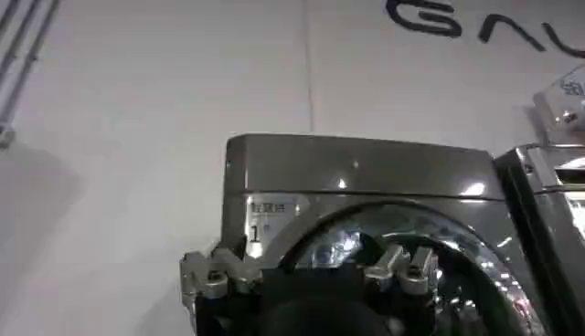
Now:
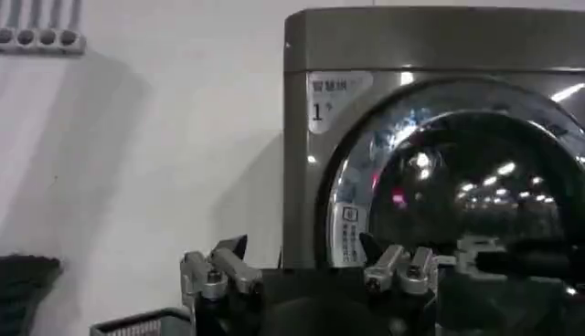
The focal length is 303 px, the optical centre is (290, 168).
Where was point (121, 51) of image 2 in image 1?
[55, 146]
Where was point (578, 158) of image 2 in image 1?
[493, 279]
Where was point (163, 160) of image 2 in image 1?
[83, 266]
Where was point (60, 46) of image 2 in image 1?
out of view
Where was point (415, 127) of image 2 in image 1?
[350, 249]
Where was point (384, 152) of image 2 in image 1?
hidden
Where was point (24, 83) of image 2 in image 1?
out of view
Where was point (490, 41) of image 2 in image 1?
[408, 170]
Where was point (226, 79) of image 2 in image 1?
[168, 179]
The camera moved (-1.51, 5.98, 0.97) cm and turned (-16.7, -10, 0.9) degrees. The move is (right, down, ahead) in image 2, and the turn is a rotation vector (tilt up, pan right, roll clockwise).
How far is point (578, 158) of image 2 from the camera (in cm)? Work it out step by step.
Same point in image 1: (493, 279)
Lens distortion: small
Without the rotation = (493, 279) rotated by (16.7, 10, -0.9) degrees = (565, 191)
Parallax in y = 191 − 158 = 33 px
Pixels from centre = 191 − 168 = 23 px
Depth = (focal length × move down − pixels from centre × move ahead) / parallax = (303 × 5.98 − 23 × 0.97) / 33 = (1811.94 − 22.31) / 33 = 1789.63 / 33 = 54.2 cm
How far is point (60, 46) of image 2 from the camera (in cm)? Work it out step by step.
Same point in image 1: out of view, so can't triangulate
Estimated depth ≈ 137.3 cm
